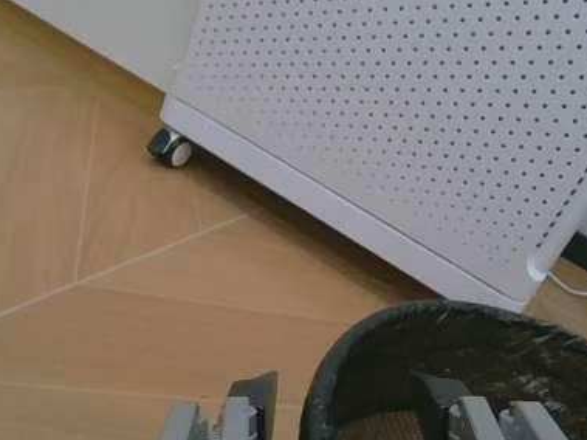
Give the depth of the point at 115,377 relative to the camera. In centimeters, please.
About 53.0 centimeters
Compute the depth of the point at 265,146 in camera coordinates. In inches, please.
About 32.0 inches
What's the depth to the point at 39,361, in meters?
About 0.515 meters
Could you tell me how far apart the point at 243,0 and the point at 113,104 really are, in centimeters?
About 34.5 centimeters
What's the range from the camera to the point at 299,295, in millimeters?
About 742 millimeters
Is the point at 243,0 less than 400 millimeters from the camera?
No
